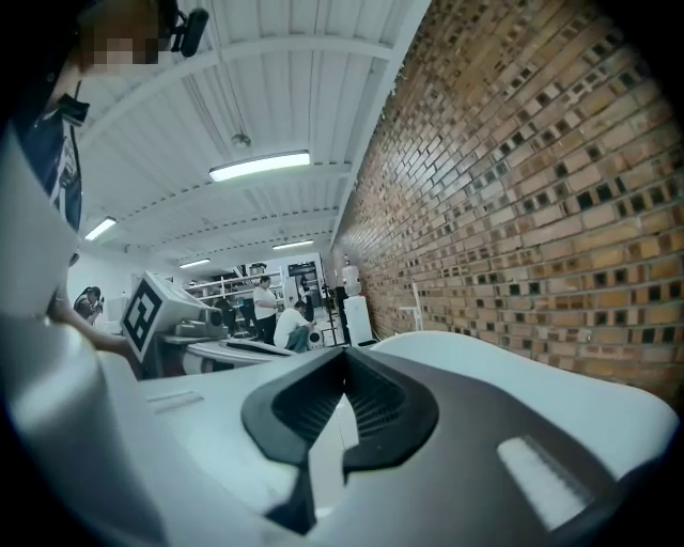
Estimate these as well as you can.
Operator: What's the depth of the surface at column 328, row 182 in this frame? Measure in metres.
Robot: around 2.645 m
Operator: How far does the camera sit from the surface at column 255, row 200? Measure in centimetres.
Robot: around 265.9 cm
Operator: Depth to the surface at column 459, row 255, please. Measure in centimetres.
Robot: around 76.4 cm
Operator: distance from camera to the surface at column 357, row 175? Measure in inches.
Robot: around 77.3 in
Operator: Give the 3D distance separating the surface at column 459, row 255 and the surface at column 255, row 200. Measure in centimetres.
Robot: around 321.6 cm
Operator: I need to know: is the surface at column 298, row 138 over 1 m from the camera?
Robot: yes
